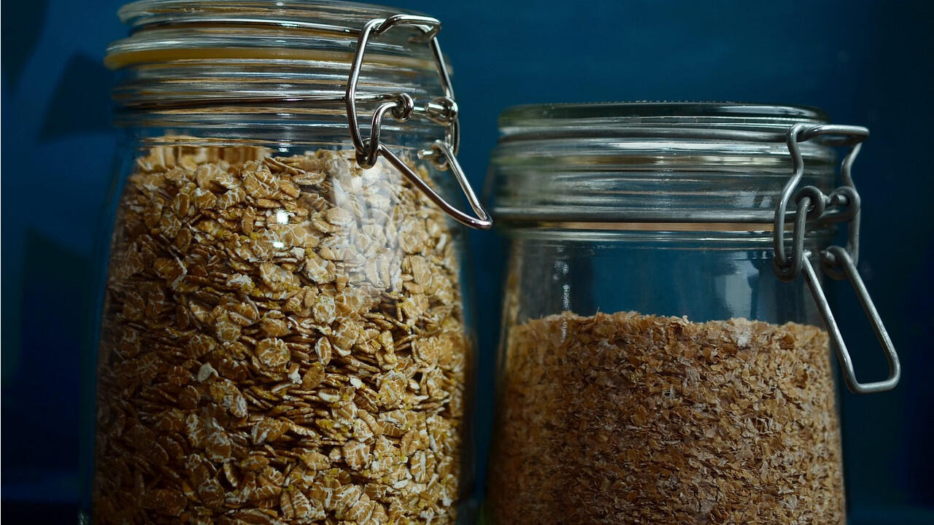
depth at point (4, 326): 478 mm
depth at the metal wire clamp at (832, 254): 395 mm
depth at the jar rim at (649, 163): 382 mm
depth at point (763, 22): 471 mm
depth at point (128, 110): 385 mm
depth at point (592, 213): 388 mm
